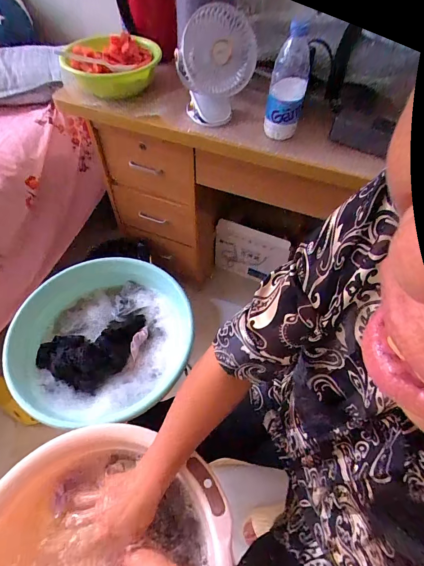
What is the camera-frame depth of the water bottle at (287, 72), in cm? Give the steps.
Edges: (302, 18), (277, 140)
True size parallel to the image plane ≈ 26.3 cm
Apparent size = √((302 - 277)² + (140 - 18)²) = 125 px
Focal length ≈ 320 px
Distance from the camera = focal length · true size / apparent size = 320 · 26.3 / 125 = 67.3 cm
